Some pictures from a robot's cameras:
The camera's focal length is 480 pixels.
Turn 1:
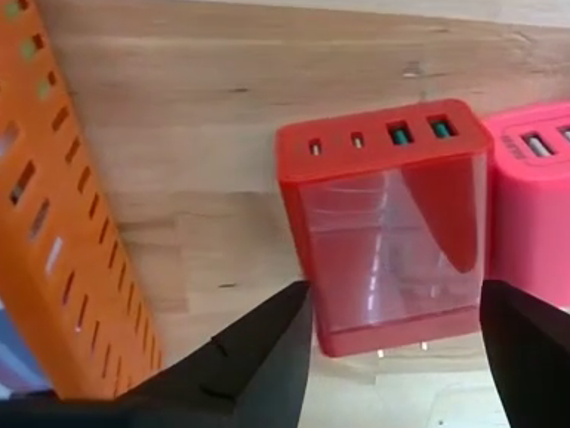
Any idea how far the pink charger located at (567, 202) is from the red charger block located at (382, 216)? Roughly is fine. I'd say 0.04 meters.
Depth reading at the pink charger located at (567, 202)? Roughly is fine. It's roughly 0.09 meters from the lens.
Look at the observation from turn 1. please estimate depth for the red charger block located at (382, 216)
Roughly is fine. The red charger block located at (382, 216) sits about 0.10 meters away.
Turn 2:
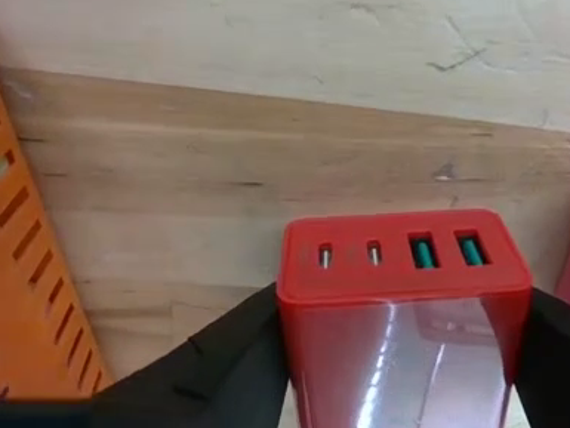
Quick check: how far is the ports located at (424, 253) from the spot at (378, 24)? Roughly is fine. Estimated: 0.04 meters.
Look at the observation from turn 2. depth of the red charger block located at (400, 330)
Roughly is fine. It's about 0.08 meters away.
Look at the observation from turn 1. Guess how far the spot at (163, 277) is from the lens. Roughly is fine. It's roughly 0.14 meters from the lens.
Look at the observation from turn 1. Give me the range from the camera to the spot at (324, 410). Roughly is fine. Around 0.18 meters.
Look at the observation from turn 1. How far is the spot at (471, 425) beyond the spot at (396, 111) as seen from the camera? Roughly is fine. Close to 0.08 meters.
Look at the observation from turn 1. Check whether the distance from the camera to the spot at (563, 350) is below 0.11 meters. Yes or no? Yes
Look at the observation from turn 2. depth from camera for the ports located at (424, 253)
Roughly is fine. Around 0.09 meters.
